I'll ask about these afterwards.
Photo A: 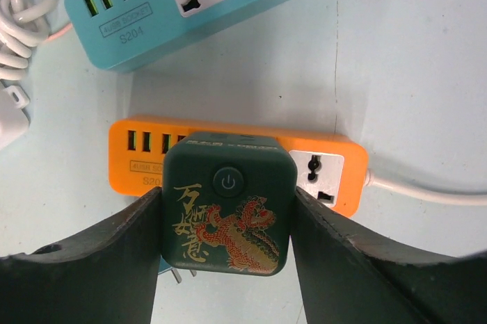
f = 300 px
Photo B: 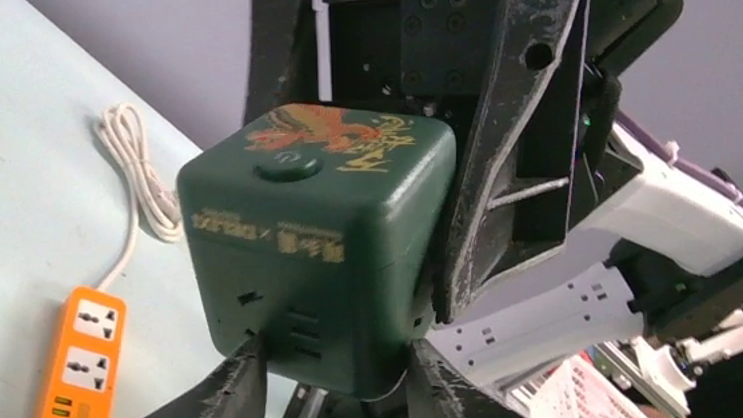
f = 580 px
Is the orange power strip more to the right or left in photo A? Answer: left
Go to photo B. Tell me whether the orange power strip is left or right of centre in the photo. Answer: left
